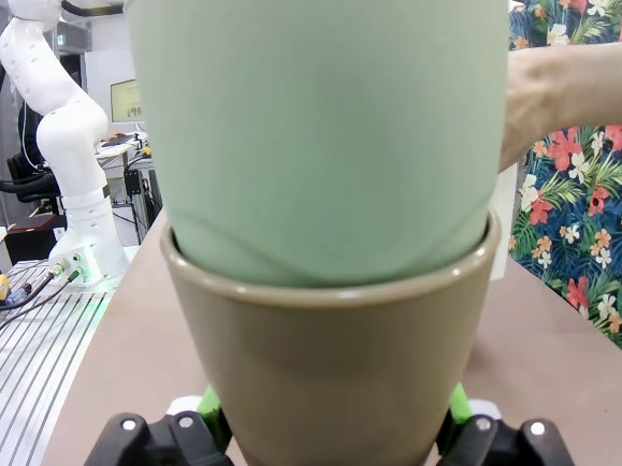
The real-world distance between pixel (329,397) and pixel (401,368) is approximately 0.015 m.
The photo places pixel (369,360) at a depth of 0.065 m.
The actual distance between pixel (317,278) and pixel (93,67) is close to 4.481 m.
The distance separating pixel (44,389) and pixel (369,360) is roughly 0.644 m.
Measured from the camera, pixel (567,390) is 0.295 m away.
